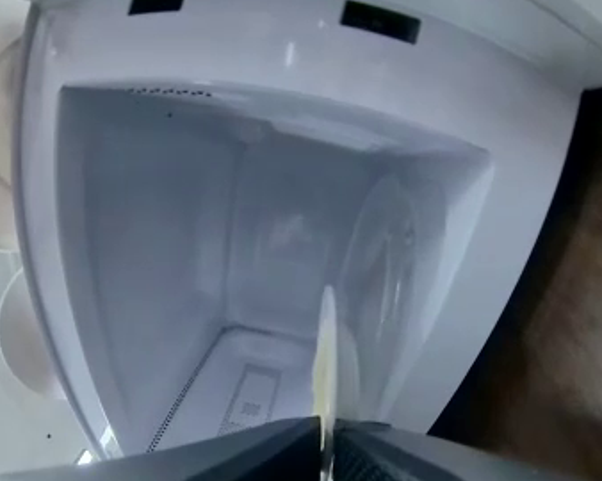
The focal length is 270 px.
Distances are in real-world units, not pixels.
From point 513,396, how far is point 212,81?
182mm

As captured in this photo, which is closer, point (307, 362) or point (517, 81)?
point (517, 81)

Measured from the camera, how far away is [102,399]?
5.28 inches

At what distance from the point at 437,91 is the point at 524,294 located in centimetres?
9.8

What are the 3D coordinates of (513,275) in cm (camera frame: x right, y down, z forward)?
(8.2, 1.1, 8.6)

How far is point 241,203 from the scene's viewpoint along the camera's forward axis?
0.339 metres

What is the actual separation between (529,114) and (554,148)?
0.62 inches

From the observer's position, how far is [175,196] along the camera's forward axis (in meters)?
0.209

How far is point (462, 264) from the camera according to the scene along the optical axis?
0.298ft

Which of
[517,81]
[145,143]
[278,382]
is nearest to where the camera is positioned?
[517,81]

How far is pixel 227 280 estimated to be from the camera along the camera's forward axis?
36.3 centimetres

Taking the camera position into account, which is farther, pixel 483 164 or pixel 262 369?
pixel 262 369

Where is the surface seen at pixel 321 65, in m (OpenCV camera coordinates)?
(0.006, -0.056, 0.080)

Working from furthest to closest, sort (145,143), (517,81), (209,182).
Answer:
(209,182) > (145,143) > (517,81)

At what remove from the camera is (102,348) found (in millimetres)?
134

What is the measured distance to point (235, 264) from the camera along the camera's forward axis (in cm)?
36.4

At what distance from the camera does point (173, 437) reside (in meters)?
0.202

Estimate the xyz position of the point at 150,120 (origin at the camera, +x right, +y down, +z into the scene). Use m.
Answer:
(-0.090, -0.074, 0.150)

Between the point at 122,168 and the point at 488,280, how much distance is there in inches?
7.39

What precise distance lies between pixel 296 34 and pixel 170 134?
132 millimetres

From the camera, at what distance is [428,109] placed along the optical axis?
7.9 cm

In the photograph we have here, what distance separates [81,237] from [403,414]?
184 mm

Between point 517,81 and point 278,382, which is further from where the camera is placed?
point 278,382
